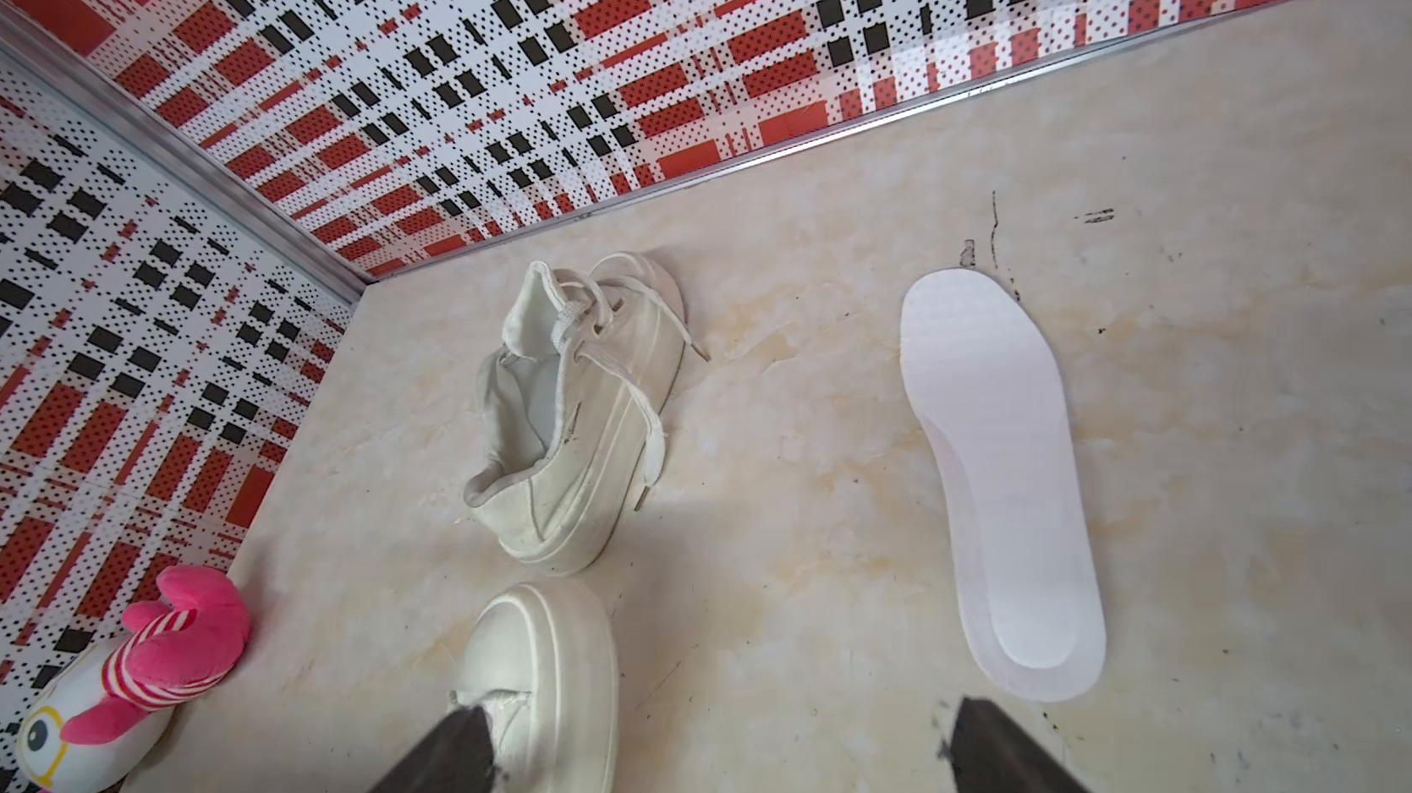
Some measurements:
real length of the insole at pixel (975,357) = 24 centimeters.
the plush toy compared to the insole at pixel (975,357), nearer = The insole.
